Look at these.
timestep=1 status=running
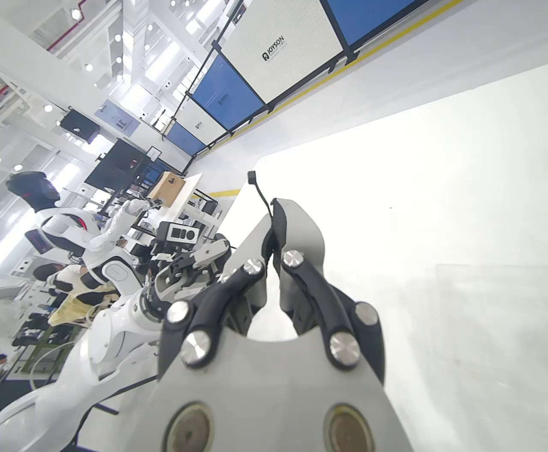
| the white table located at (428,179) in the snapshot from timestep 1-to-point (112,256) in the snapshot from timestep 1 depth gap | 0.86 m |
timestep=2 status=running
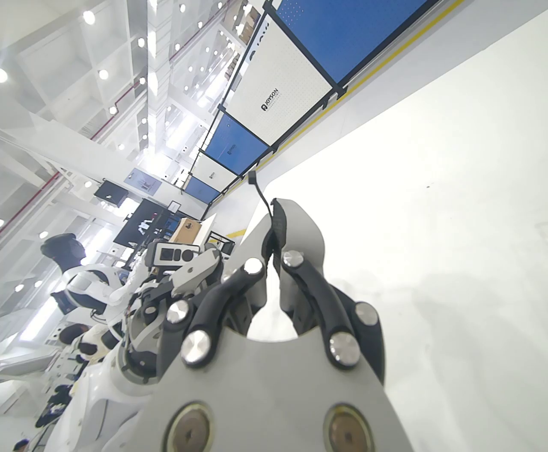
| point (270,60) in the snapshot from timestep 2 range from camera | 1.87 m |
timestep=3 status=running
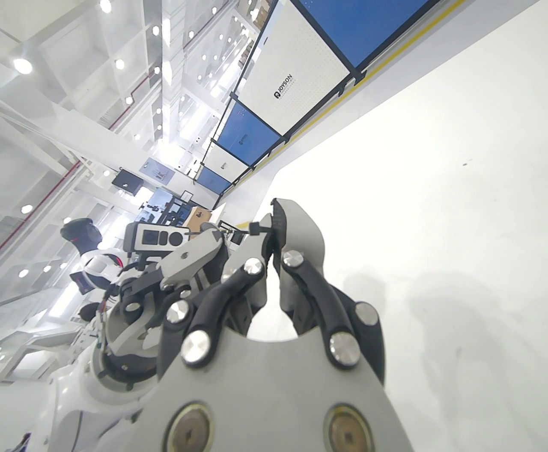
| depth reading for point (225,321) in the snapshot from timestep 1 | 0.07 m |
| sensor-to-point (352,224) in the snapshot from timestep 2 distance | 0.32 m |
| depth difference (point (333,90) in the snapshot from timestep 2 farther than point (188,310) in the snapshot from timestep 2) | 1.89 m |
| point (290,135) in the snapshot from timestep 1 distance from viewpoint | 2.05 m |
